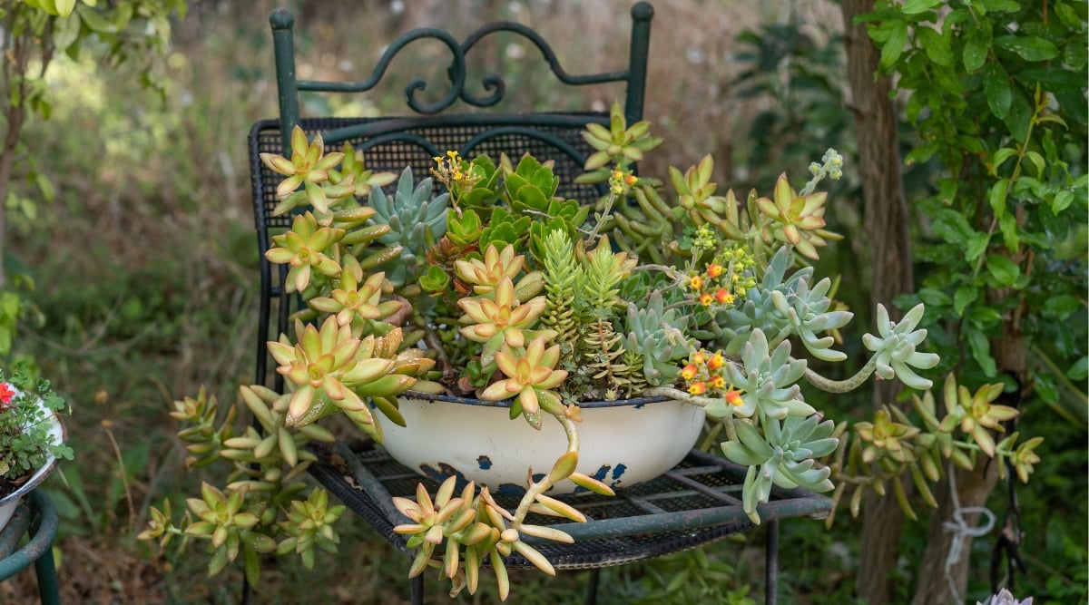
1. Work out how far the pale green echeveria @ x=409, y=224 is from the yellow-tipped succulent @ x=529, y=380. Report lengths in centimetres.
29.8
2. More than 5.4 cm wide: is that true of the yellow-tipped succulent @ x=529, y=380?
Yep
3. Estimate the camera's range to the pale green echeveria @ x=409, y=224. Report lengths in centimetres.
167.1
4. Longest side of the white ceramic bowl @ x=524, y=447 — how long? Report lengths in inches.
12.4
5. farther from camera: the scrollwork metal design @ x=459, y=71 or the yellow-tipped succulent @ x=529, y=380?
scrollwork metal design
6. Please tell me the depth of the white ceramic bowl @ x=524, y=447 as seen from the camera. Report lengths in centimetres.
157.6
